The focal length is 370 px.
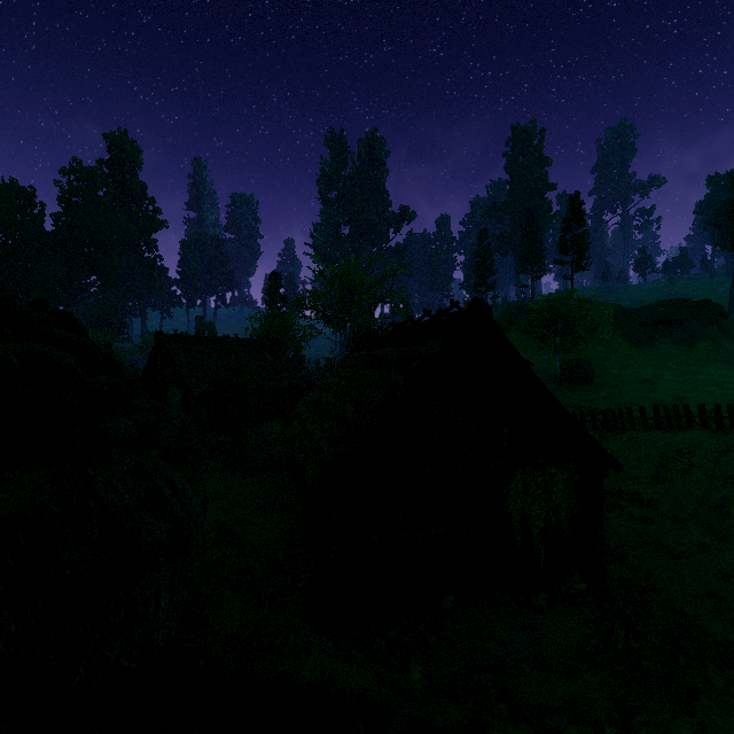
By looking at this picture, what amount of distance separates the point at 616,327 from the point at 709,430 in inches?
1462

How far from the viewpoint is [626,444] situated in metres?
19.5

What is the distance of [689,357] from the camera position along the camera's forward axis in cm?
4212

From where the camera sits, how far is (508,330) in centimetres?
6075

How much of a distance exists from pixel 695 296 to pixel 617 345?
2049 inches

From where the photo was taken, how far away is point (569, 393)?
3653 centimetres

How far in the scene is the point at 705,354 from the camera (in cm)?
4150

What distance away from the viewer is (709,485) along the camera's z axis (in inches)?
599

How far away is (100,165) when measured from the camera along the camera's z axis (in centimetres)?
7812

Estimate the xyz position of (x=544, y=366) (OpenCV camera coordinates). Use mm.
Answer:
(22828, -74, 47281)

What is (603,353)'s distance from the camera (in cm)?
4734

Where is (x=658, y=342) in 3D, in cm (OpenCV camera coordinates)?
(3668, -310, 4612)

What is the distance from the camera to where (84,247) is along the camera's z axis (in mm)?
71062

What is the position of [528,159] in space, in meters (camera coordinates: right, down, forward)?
(35.04, -45.02, 79.81)

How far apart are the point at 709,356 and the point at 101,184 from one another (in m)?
102
